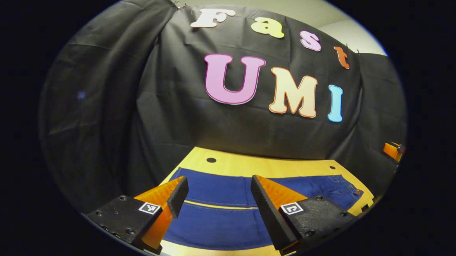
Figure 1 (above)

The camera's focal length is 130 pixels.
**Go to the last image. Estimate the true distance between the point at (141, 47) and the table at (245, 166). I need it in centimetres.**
Approximately 103.9 cm.

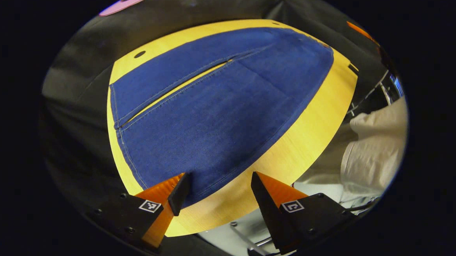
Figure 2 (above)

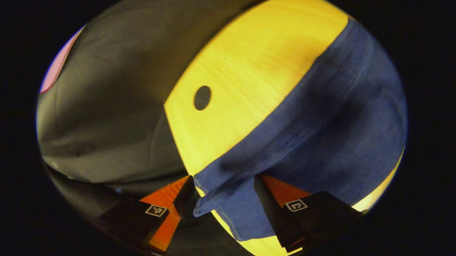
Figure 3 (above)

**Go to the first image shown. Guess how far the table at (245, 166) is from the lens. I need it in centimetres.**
Close to 62.0 cm.

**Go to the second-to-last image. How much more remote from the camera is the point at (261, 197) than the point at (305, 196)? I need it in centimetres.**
About 2.6 cm.

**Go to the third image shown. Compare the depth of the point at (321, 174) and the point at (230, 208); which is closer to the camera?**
It looks like the point at (321, 174) is nearer.

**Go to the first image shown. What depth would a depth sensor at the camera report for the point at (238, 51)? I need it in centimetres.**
It's about 56.8 cm away.

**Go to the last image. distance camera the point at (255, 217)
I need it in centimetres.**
That's 10.7 cm.

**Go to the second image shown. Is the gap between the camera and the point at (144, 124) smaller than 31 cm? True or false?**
true

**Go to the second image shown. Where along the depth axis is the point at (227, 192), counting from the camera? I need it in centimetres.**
Somewhere near 14.1 cm.

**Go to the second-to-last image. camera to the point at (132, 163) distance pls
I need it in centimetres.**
14.7 cm.

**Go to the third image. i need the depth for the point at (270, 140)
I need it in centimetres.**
11.6 cm or so.

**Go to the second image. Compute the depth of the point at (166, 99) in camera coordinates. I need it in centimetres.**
19.2 cm or so.

